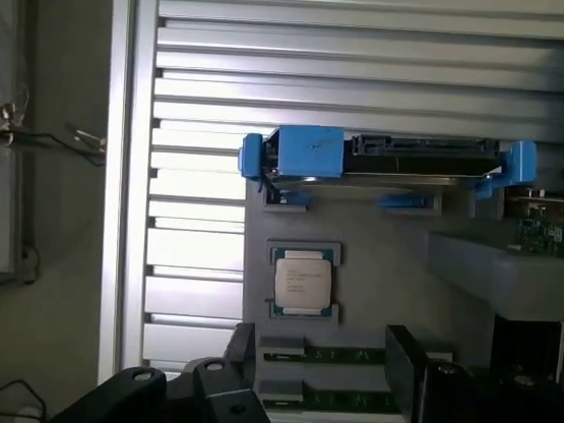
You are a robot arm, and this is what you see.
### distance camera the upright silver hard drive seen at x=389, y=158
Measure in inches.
6.4

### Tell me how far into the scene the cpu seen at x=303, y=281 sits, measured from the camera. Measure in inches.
11.9

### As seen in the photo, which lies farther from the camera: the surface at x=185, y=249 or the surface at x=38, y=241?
surface at x=38, y=241

